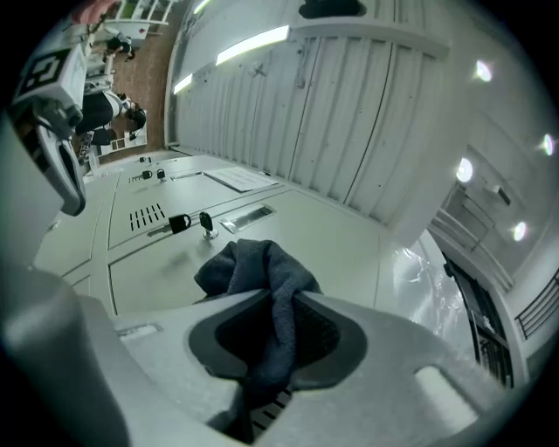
The spot at pixel 226,114 is at a depth of 1802 mm.
The real-world distance between the spot at pixel 349,135 and the spot at pixel 365,192 is approximately 579 mm.
Straight-line distance, the spot at pixel 253,124 to the spot at pixel 189,237: 2052 mm.
Comparing the spot at pixel 194,141 with the spot at pixel 349,135, the nearer to the camera is the spot at pixel 349,135.
Taking depth into account, the spot at pixel 226,114 and the spot at pixel 194,141 are 1599 mm apart.
From the camera's viewpoint, the closer of the spot at pixel 253,124 and the spot at pixel 189,237 is the spot at pixel 189,237.
From the viewpoint of this photo, the spot at pixel 365,192 is 1168 mm away.
The spot at pixel 238,232 has a depth from the camera of 190 mm.
